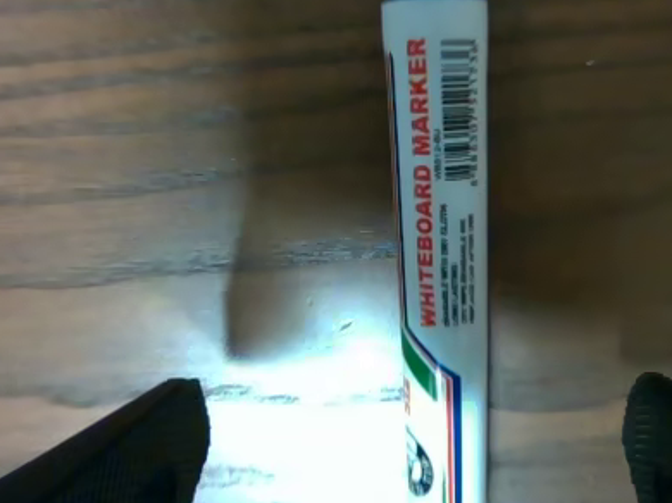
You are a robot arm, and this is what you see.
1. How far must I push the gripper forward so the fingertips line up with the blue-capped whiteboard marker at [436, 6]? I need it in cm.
It's 1.2 cm.
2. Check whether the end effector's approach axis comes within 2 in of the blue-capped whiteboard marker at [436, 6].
No
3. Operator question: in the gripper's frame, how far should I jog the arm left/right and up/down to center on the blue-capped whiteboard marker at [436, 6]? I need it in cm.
Move the gripper 0.4 cm right and 6.5 cm up.
